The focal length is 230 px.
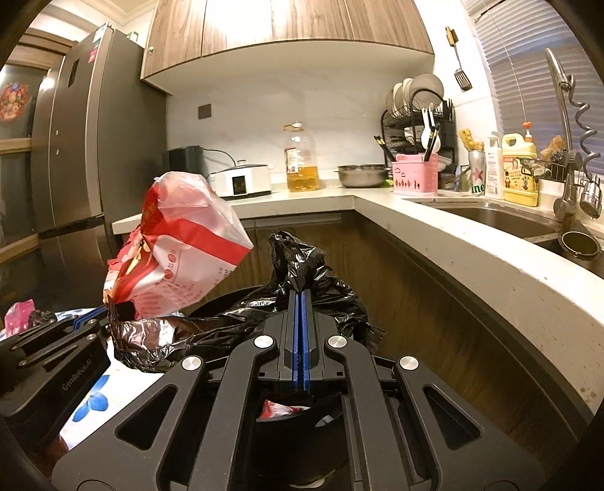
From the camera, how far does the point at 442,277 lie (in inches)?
11.33

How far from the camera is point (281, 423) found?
0.12m

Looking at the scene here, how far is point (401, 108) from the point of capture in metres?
0.89

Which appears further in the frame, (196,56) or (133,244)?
(196,56)

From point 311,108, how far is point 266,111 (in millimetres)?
258

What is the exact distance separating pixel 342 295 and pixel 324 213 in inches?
25.70

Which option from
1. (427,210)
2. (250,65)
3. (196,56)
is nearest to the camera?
(427,210)

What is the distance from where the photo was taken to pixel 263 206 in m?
0.74

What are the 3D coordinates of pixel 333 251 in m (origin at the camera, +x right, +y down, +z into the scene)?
(0.120, 0.038, 0.797)

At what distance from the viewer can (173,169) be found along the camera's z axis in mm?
1002

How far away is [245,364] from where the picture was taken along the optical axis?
0.220 feet

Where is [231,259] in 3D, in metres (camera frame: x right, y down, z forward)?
(-0.047, 0.013, 0.154)

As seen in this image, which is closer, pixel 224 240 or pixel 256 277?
pixel 224 240

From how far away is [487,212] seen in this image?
1.823ft

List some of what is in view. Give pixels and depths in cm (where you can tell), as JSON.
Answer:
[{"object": "sink", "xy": [506, 220]}, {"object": "crumpled black plastic bag", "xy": [302, 272], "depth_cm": 12.4}, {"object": "black trash bin", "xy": [287, 427], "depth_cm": 12.9}, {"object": "counter", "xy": [471, 257], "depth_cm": 18.2}]

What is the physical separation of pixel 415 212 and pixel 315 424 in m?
0.35

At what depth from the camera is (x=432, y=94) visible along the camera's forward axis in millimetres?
779

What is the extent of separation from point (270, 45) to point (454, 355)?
4.041 feet
